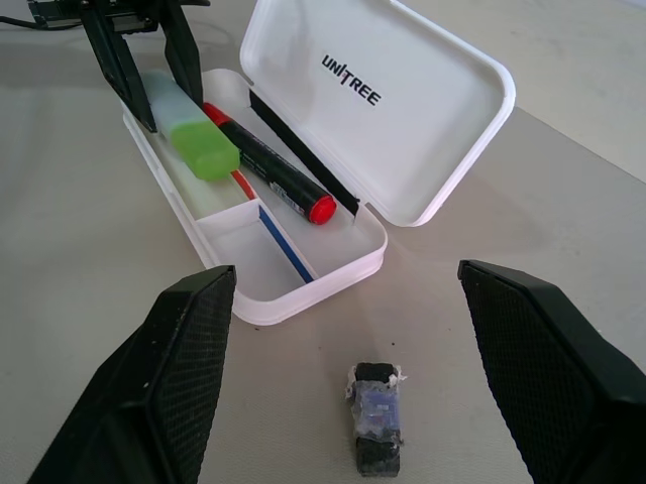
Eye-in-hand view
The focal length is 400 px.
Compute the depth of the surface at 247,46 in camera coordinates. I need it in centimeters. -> 28.7 centimeters
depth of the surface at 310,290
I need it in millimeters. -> 187 millimeters
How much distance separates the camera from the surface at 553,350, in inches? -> 2.5 inches
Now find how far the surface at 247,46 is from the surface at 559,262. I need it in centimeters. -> 25.1 centimeters
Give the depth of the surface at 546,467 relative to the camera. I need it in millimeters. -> 66 millimeters
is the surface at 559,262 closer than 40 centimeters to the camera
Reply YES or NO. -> YES
